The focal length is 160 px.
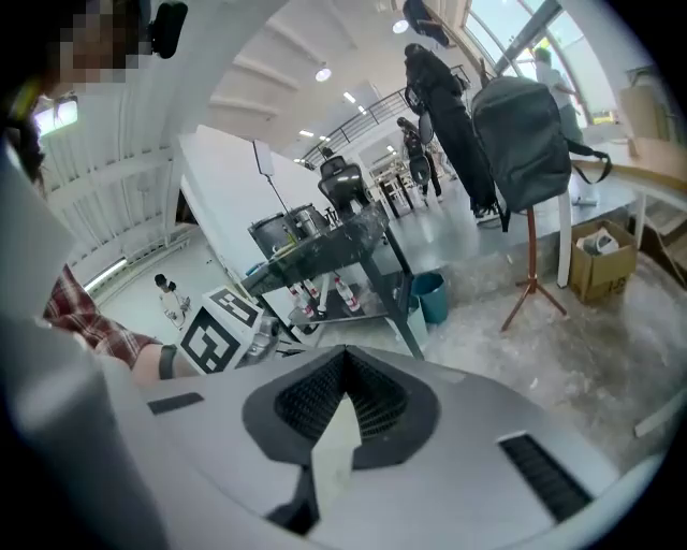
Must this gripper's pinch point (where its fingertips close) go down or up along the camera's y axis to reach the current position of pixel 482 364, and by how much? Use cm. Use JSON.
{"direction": "down", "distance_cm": 42.6}

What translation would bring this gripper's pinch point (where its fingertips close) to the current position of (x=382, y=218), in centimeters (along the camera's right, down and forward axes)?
(20.1, -32.2, 70.9)

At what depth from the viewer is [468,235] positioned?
1.102 meters

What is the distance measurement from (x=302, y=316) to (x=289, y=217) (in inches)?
65.12

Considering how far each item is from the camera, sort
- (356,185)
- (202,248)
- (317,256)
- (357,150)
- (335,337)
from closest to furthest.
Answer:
(317,256)
(335,337)
(356,185)
(202,248)
(357,150)

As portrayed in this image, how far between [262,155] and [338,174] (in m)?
0.919

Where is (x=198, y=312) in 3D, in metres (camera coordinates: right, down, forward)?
(-0.132, 0.038, 0.113)

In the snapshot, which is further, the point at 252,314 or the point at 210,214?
the point at 210,214

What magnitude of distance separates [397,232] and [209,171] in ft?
7.936

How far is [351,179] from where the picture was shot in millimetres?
1659

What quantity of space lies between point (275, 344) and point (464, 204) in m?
2.411

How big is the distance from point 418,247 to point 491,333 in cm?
92.0

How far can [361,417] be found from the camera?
0.086 metres

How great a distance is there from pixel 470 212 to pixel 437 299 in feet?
4.117

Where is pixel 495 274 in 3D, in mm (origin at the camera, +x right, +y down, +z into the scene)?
(978, 30, 835)

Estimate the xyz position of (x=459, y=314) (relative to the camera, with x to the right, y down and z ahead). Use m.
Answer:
(0.769, 0.298, 0.938)

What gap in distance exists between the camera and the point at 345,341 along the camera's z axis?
52.84 inches

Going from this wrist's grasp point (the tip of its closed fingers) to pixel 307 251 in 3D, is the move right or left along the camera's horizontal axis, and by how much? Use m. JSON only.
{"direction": "left", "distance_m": 0.153}

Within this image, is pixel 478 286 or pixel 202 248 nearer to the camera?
pixel 478 286

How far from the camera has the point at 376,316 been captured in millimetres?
848

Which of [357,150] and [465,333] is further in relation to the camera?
[357,150]

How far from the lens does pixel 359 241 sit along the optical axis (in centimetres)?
55.1

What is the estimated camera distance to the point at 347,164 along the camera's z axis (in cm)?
162.0

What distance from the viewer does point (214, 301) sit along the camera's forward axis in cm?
12.6

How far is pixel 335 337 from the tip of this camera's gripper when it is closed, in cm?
145.8

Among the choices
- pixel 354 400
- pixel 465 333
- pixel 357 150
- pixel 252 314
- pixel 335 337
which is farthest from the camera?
pixel 357 150

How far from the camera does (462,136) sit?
0.839m
